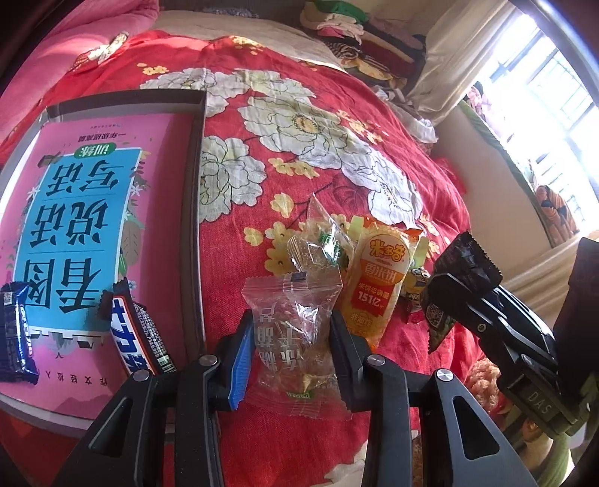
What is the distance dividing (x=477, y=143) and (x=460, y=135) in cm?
14.4

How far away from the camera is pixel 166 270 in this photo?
0.137 m

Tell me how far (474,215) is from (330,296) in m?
1.629

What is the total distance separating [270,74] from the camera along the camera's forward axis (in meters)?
0.334

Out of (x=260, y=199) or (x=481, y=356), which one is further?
(x=481, y=356)

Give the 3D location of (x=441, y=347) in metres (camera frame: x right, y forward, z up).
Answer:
(0.150, 0.189, -0.093)

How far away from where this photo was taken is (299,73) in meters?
0.390

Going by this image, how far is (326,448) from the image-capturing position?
12.2 cm

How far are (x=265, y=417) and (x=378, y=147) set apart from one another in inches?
14.91

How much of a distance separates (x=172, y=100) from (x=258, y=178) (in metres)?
0.142

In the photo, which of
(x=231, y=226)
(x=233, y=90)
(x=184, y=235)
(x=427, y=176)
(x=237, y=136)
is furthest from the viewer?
(x=427, y=176)

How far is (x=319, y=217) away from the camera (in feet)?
0.554

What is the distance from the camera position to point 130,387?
56 mm

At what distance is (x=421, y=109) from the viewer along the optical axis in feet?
3.932

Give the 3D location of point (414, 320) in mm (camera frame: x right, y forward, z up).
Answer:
(118, 200, -63)

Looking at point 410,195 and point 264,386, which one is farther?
point 410,195

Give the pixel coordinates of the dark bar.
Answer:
[13, 337]

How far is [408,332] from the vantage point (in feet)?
0.628
